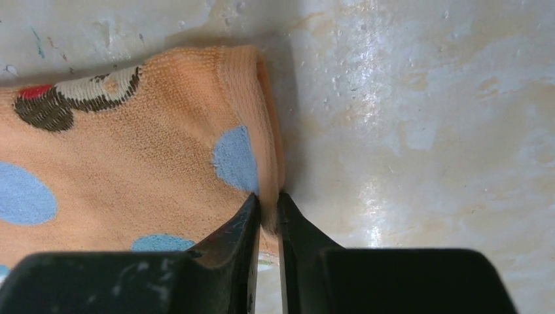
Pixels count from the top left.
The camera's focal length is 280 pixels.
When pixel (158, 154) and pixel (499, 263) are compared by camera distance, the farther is pixel (499, 263).
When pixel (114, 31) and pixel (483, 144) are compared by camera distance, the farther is pixel (483, 144).
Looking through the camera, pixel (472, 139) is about 13 cm away.
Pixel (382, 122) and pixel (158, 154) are 10 cm apart.
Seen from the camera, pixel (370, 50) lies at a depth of 11 cm.
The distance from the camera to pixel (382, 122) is 12 cm.
